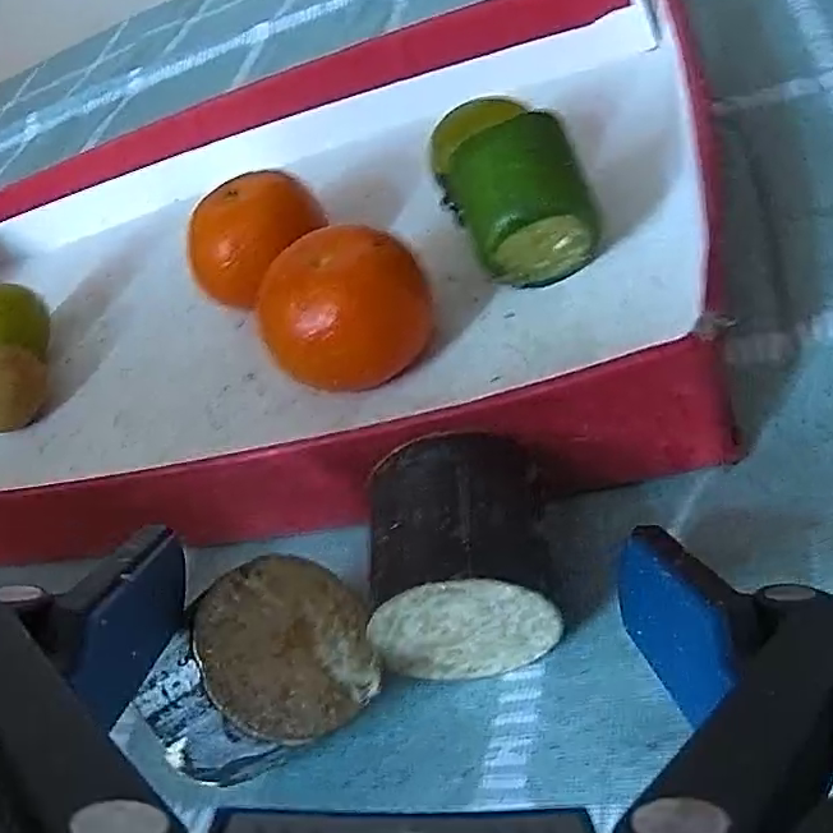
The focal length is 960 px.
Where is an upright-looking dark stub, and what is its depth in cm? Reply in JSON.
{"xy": [460, 527], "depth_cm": 15.4}
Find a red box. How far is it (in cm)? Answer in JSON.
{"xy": [550, 451], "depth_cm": 17.5}
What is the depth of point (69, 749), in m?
0.07
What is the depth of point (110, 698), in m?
0.11
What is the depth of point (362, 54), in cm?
33.2
